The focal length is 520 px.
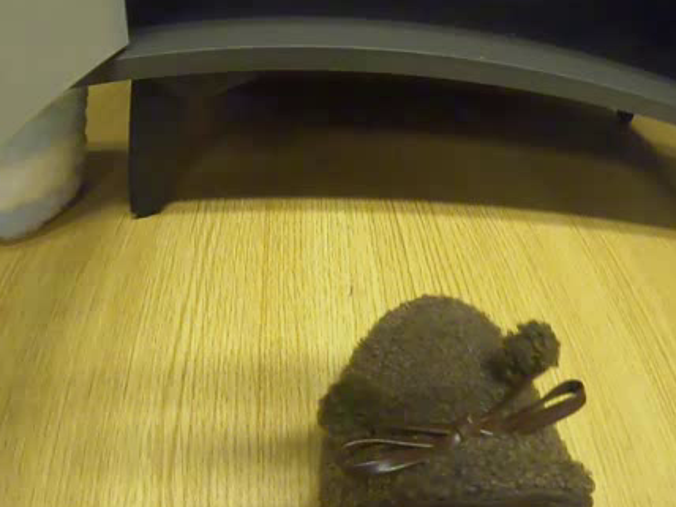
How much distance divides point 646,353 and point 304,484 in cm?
21.2

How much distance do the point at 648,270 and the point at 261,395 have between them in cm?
27.8

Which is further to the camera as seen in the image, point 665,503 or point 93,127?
point 93,127

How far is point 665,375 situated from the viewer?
0.238 m

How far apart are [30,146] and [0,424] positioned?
0.180m

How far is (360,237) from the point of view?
0.304 m

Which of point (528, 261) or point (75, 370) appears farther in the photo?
point (528, 261)

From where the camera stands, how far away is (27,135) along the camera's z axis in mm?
253

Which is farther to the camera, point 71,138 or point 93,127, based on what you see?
point 93,127

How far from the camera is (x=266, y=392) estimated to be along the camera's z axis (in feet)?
0.704

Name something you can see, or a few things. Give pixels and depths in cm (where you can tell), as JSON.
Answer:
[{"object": "wooden floor", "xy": [54, 457], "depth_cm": 17.9}, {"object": "brown fleece slipper", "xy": [457, 457]}]

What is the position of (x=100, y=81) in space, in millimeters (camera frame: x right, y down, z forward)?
(-127, -114, 242)

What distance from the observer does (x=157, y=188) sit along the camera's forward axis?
12.08 inches

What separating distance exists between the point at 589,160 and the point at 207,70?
13.80 inches

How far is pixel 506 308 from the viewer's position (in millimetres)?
267

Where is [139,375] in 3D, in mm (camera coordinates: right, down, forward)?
(-94, 61, 217)

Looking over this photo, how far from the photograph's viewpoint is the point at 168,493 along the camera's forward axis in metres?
0.172

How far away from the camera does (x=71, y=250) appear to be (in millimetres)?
286
